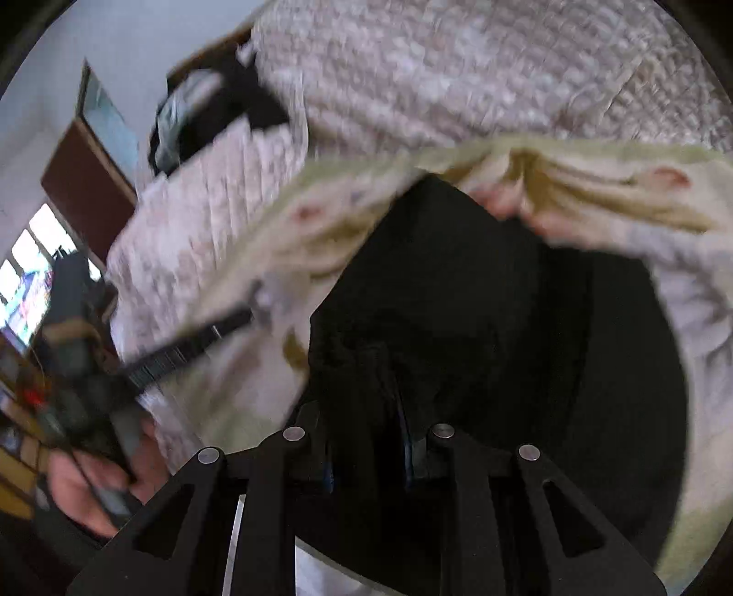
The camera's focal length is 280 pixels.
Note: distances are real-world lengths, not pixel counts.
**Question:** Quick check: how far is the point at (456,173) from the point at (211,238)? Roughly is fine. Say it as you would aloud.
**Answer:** thirty-six centimetres

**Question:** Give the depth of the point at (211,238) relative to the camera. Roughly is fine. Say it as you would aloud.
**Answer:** thirty-eight centimetres

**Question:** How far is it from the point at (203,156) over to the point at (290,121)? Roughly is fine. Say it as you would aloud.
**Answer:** nineteen centimetres

